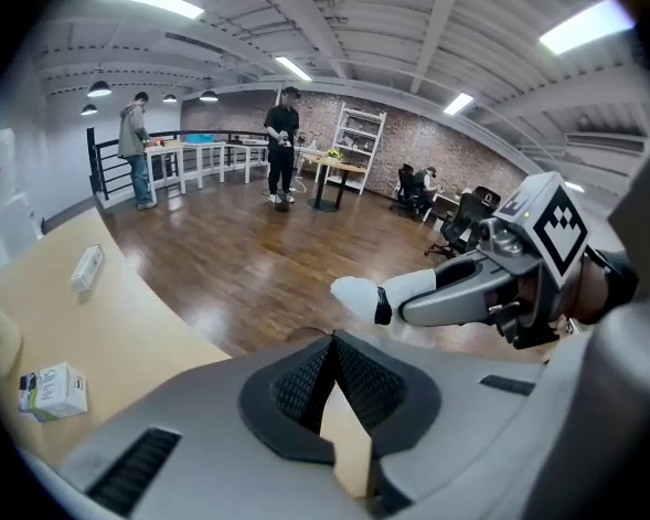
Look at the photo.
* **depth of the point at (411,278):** 14.9 cm
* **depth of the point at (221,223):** 168.8 cm
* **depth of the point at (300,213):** 227.5 cm
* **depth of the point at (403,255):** 196.5 cm
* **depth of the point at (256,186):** 283.2 cm
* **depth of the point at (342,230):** 215.0 cm
